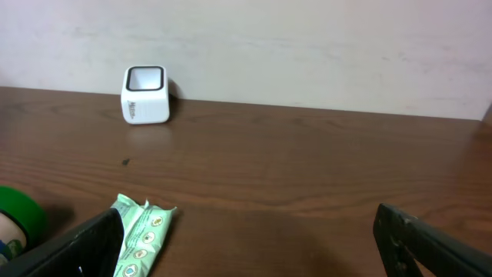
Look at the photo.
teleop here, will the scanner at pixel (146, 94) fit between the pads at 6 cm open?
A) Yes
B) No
B) No
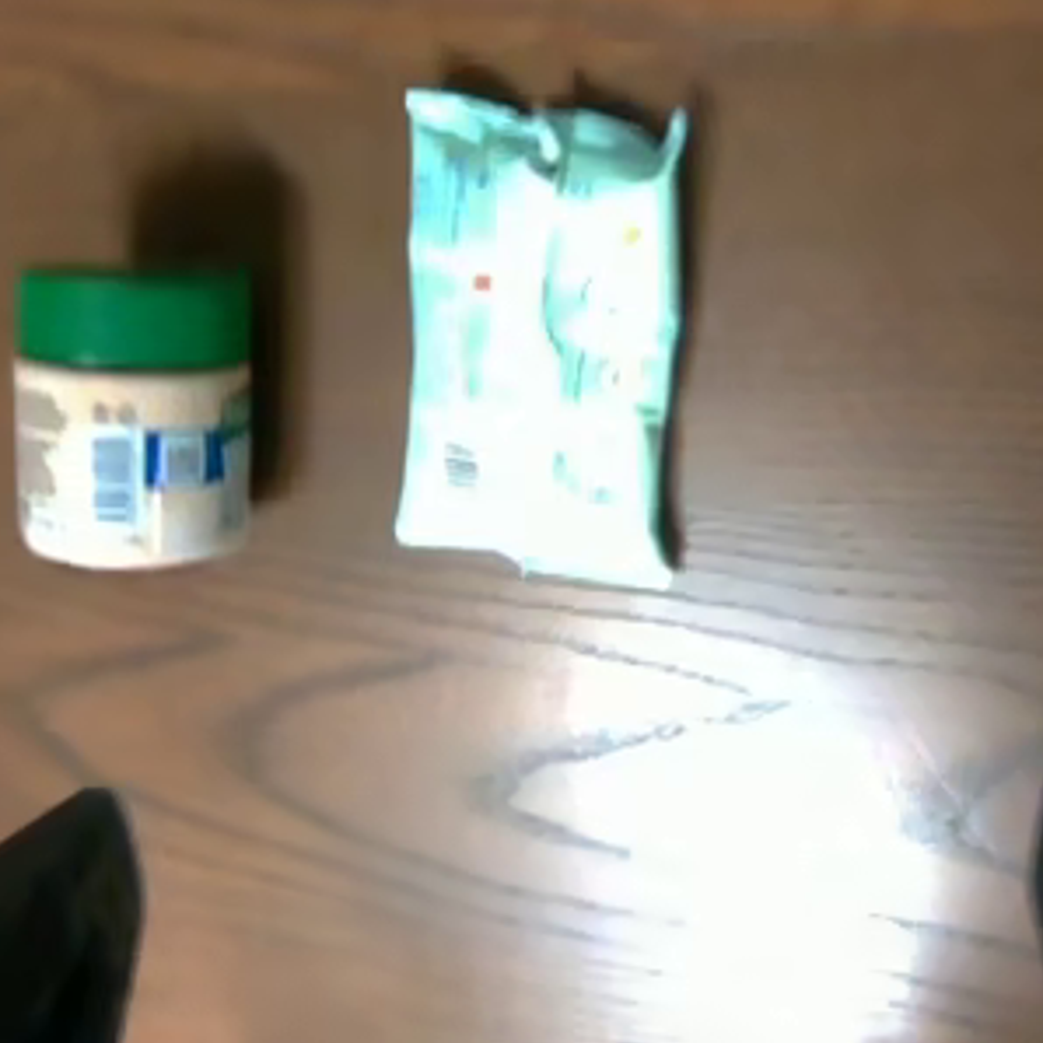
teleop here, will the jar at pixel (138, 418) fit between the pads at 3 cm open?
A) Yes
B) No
B) No
